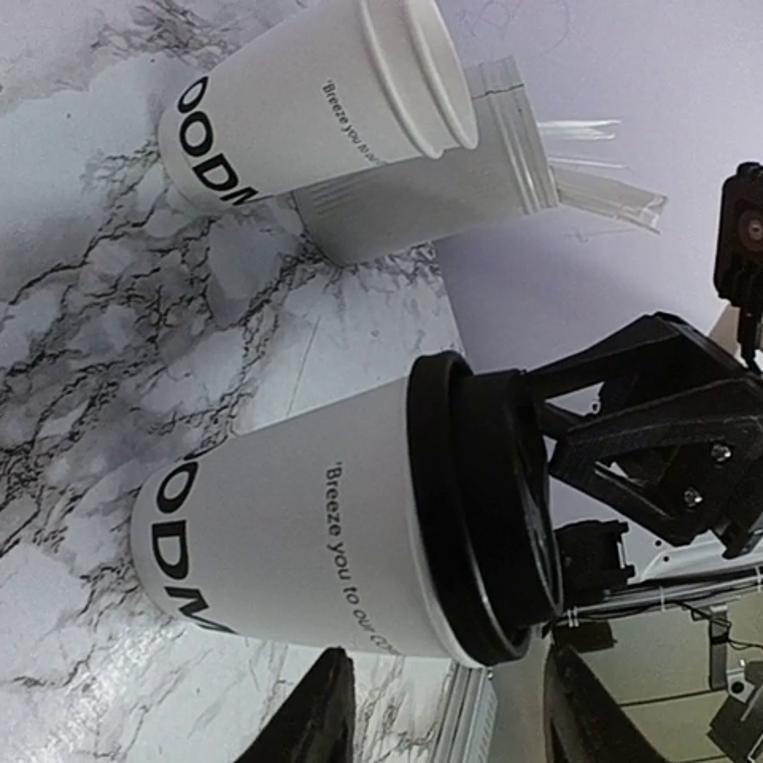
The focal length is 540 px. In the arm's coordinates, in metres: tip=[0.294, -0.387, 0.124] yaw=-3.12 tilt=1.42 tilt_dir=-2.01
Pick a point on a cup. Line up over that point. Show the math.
Cup: at (347, 88)
Where the gripper would land: (86, 652)
Gap right in the image ≈ -0.047 m (measured parallel to the ground, though from here the point appears right of the landing spot)
Gap up in the image ≈ 0.173 m
Image right, in the arm's axes = (cos(yaw), sin(yaw)) = (cos(-3.12), sin(-3.12)) = (-1.000, -0.022)
Image up, in the arm's axes = (-sin(yaw), cos(yaw)) = (0.022, -1.000)
Move = gap right × image right + gap up × image up = -0.047 × (-1.000, -0.022) + 0.173 × (0.022, -1.000) = (0.051, -0.172) m
New position = tip + move = (0.294, -0.387) + (0.051, -0.172) = (0.345, -0.559) m
Distance to move = √(0.051² + (-0.172)²) = 0.179 m
Lined up already (within 0.02 m)? 0.179 ≥ 0.02, so no
